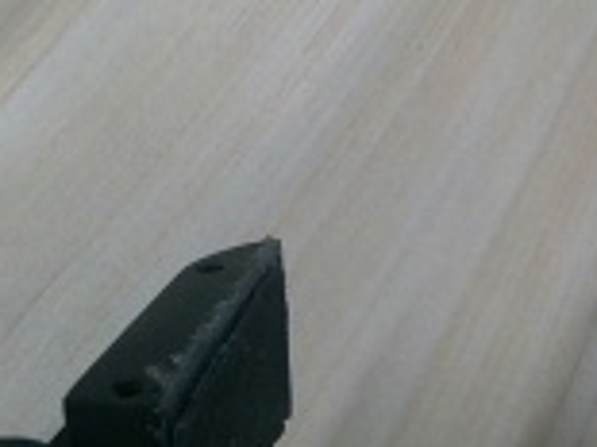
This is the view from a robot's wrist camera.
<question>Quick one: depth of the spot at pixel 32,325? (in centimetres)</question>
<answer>14 centimetres</answer>
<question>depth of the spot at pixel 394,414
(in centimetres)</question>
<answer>13 centimetres</answer>
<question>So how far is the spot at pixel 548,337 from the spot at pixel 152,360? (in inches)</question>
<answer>3 inches</answer>
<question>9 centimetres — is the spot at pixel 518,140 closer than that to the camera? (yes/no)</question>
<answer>No</answer>
